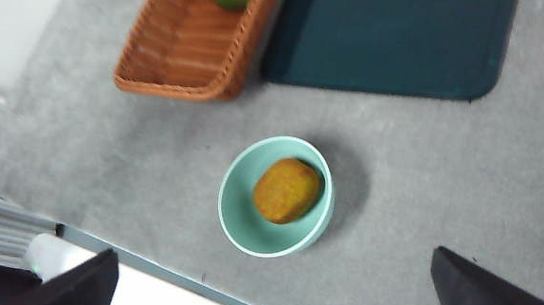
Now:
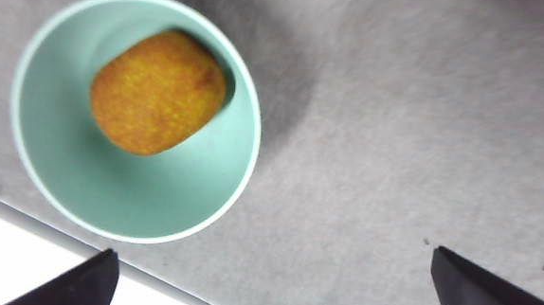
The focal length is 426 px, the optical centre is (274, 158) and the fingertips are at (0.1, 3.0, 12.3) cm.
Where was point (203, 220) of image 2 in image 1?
[293, 245]
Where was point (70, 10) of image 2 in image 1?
[251, 147]
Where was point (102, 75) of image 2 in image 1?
[259, 182]
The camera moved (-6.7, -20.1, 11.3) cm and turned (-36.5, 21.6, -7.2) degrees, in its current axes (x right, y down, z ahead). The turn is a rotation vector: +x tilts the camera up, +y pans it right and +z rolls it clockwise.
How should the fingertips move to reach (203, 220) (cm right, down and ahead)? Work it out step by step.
In image 1: (293, 245)
Lens distortion: small
Corrected for the turn = (293, 245) rotated by (36.5, -21.6, 7.2) degrees = (122, -57)
Shift in y = -57 - 220 = -277 px
Pixels from centre = -57 - 158 = -215 px
Depth = (focal length * move down - pixels from centre * move ahead) / shift = (426 * (-20.1) - (-215) * 11.3) / (-277) = (-8562.6 - (-2429.5)) / (-277) = -6133.1 / (-277) = 22.1 cm
Right of the camera = (x - centre x) * depth / focal length = (203 - 274) * 22.1 / 426 = -3.7 cm
Down from the camera = (y - centre y) * depth / focal length = (220 - 158) * 22.1 / 426 = 3.2 cm
Offset = (right, down, depth) - fingertips = (-3.7, 3.2, 22.1) - (0.1, 3.0, 12.3) = (-3.8, 0.2, 9.8) cm
Between the fingers? no
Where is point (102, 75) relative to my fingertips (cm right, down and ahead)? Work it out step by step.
In image 1: (259, 182)
Lens distortion: small
Corrected for the turn = (259, 182) rotated by (36.5, -21.6, 7.2) degrees = (77, -155)
Shift in y = -155 - 75 = -230 px
Pixels from centre = -155 - 158 = -313 px
Depth = (focal length * move down - pixels from centre * move ahead) / shift = (426 * (-20.1) - (-313) * 11.3) / (-230) = (-8562.6 - (-3536.9)) / (-230) = -5025.7 / (-230) = 21.9 cm
Right of the camera = (x - centre x) * depth / focal length = (102 - 274) * 21.9 / 426 = -8.8 cm
Down from the camera = (y - centre y) * depth / focal length = (75 - 158) * 21.9 / 426 = -4.3 cm
Offset = (right, down, depth) - fingertips = (-8.8, -4.3, 21.9) - (0.1, 3.0, 12.3) = (-8.9, -7.3, 9.6) cm
Between the fingers? no
